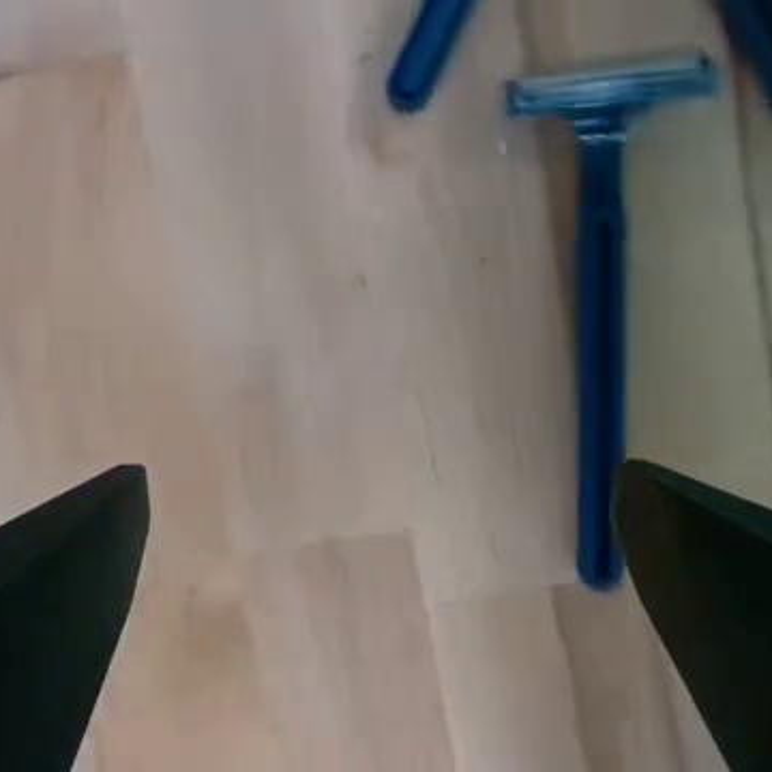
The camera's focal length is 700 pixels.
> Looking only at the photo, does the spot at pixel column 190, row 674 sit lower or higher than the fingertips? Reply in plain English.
In the photo, the spot at pixel column 190, row 674 appears lower than the fingertips.
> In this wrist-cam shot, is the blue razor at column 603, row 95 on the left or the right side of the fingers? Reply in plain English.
That's right.
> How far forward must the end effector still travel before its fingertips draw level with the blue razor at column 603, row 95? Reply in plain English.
Estimated 6.1 cm.
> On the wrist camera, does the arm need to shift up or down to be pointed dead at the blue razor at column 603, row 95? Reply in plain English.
It has to go up to point at the blue razor at column 603, row 95.
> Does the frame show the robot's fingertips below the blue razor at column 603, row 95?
Yes.
